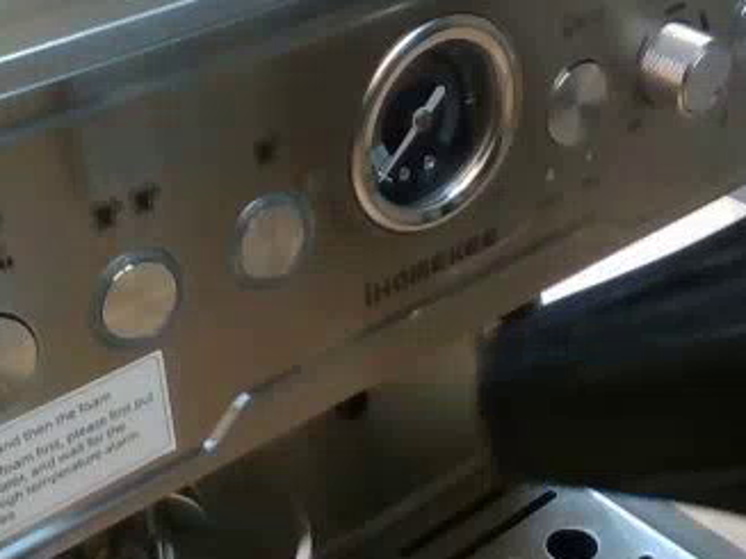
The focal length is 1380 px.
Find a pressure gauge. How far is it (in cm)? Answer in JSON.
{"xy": [443, 96], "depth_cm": 28.2}
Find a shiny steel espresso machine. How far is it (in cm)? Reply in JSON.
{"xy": [108, 154], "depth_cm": 22.8}
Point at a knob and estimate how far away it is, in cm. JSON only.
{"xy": [687, 62], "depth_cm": 31.4}
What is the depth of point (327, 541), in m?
0.500
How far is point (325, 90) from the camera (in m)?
0.255
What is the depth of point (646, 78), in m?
0.318
